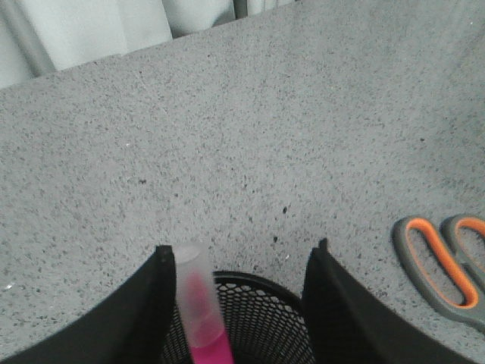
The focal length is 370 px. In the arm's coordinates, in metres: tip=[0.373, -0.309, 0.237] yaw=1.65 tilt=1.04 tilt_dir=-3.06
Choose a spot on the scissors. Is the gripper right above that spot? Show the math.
Scissors: pixel (462, 267)
Spot straight below the gripper: (236, 322)
Error right in the image ≈ 0.152 m
Error up in the image ≈ 0.061 m
Image right, in the arm's axes = (cos(yaw), sin(yaw)) = (cos(1.65), sin(1.65)) = (-0.079, 0.997)
Image up, in the arm's axes = (-sin(yaw), cos(yaw)) = (-0.997, -0.079)
Move = error right * image right + error up * image up = 0.152 * (-0.079, 0.997) + 0.061 * (-0.997, -0.079) = (-0.073, 0.147) m
New position = tip + move = (0.373, -0.309) + (-0.073, 0.147) = (0.300, -0.162) m
Distance to move = sqrt((-0.073)^2 + 0.147^2) = 0.164 m
Lined up (within 0.02 m)? 0.164 >= 0.02, so no
